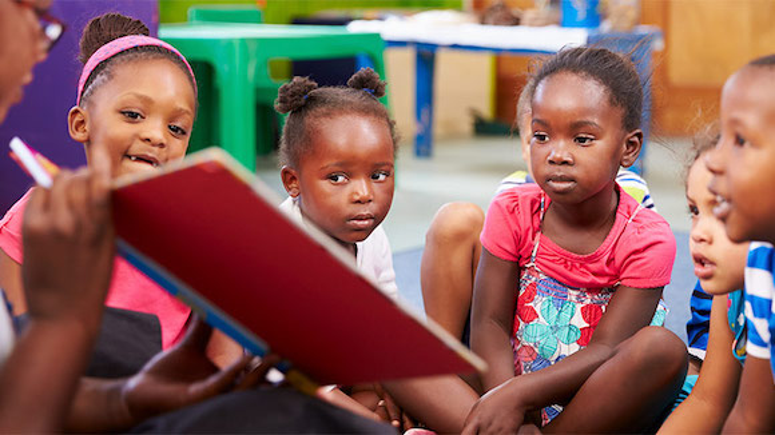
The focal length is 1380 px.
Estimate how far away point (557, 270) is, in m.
1.714
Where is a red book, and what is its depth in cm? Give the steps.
Location: (271, 276)
Endpoints: (119, 183), (480, 370)
Size in the image = sqrt((480 - 119)^2 + (370 - 183)^2) = 407 px
True size: about 34.4 cm
Distance = focal length * true size / size in the image = 1380 * 34.4 / 407 = 116.6 cm
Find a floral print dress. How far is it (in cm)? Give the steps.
Location: (555, 320)
Endpoints: (541, 419), (635, 214)
Size in the image = sqrt((635 - 541)^2 + (419 - 214)^2) = 226 px
True size: about 28.4 cm
Distance = focal length * true size / size in the image = 1380 * 28.4 / 226 = 173.4 cm
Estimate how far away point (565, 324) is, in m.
1.723
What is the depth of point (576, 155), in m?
1.678
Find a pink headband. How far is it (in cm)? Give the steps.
Location: (120, 48)
Endpoints: (83, 67), (174, 47)
Size in the image = sqrt((174 - 83)^2 + (67 - 47)^2) = 93 px
True size: about 11.4 cm
Distance = focal length * true size / size in the image = 1380 * 11.4 / 93 = 169.2 cm
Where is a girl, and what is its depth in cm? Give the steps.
Location: (342, 178)
Endpoints: (329, 87), (372, 415)
Size in the image = sqrt((372 - 329)^2 + (415 - 87)^2) = 331 px
True size: about 42.7 cm
Distance = focal length * true size / size in the image = 1380 * 42.7 / 331 = 178.0 cm
